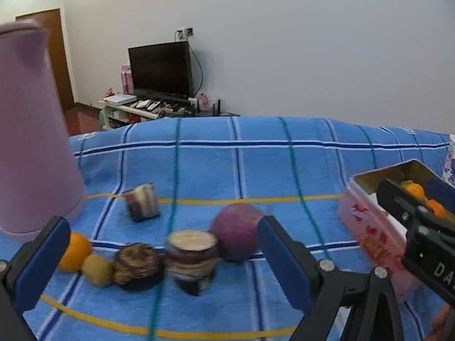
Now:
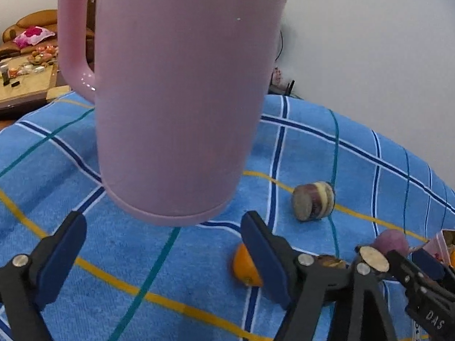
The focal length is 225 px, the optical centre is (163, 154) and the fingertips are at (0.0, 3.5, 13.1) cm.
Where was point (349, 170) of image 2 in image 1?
[196, 163]
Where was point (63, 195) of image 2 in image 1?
out of view
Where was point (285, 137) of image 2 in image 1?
[126, 158]
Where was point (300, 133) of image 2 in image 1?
[139, 149]
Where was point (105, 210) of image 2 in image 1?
out of view
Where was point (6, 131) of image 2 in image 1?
out of view
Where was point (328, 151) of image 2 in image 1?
[168, 155]
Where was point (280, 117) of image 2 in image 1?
[120, 143]
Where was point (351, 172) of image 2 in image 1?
[200, 165]
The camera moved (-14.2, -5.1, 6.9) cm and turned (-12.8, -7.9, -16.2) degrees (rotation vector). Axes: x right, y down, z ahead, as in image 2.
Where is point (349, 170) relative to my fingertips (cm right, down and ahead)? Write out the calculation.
Match in image 1: (196, 163)
Lens distortion: too large to triangulate
Estimated depth ~ 20.2 cm
Right of the camera ~ 22.5 cm
Down from the camera ~ 1.9 cm
Offset = (right, down, depth) - fingertips = (22.5, 1.9, 20.2) - (0.0, 3.5, 13.1) = (22.5, -1.6, 7.1) cm
Between the fingers? no
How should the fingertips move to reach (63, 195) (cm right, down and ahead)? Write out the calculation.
Match in image 1: out of view, so can't triangulate
Estimated depth ~ 17.9 cm
Right of the camera ~ -8.6 cm
Down from the camera ~ 3.6 cm
Offset = (right, down, depth) - fingertips = (-8.6, 3.6, 17.9) - (0.0, 3.5, 13.1) = (-8.6, 0.1, 4.8) cm
Between the fingers? no
